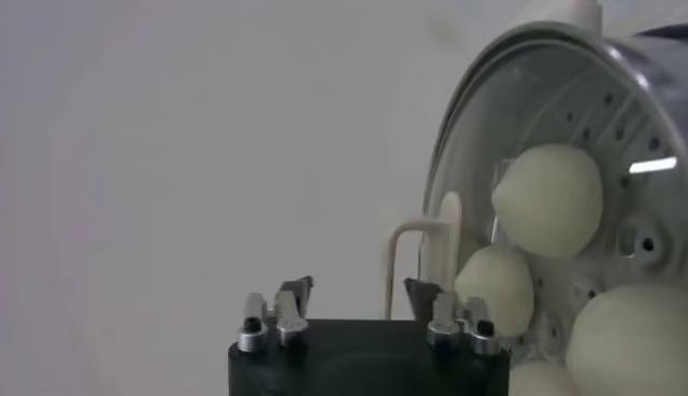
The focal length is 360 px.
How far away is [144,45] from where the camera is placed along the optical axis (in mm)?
559

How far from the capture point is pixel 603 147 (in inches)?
9.08

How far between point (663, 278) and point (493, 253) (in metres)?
0.131

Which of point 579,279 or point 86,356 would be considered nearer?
point 579,279

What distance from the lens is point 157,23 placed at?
0.563 metres

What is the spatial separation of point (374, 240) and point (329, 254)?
7.4cm

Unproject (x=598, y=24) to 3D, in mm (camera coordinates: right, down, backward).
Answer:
(143, -101, -197)

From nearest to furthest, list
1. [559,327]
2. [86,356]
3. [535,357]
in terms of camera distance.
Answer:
[559,327]
[535,357]
[86,356]

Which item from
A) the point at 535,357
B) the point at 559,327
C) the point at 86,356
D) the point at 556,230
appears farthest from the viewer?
the point at 86,356

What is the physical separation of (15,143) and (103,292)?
0.889ft

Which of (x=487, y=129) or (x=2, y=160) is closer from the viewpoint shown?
(x=487, y=129)

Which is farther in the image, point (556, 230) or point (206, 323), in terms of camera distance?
point (206, 323)

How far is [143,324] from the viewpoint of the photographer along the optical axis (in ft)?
1.789

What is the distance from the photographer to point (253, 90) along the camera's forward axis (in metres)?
0.563

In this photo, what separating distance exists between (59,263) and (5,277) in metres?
0.085

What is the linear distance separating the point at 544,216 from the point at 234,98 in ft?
1.575

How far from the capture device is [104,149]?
553mm

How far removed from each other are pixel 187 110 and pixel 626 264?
573 millimetres

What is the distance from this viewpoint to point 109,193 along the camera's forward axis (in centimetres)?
55.0

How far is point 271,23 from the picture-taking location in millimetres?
567

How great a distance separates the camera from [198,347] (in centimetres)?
54.6

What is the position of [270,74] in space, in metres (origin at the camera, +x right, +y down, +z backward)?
(-0.118, -0.205, -0.564)

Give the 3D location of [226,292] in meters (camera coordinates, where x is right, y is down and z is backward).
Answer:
(-0.183, 0.137, -0.549)
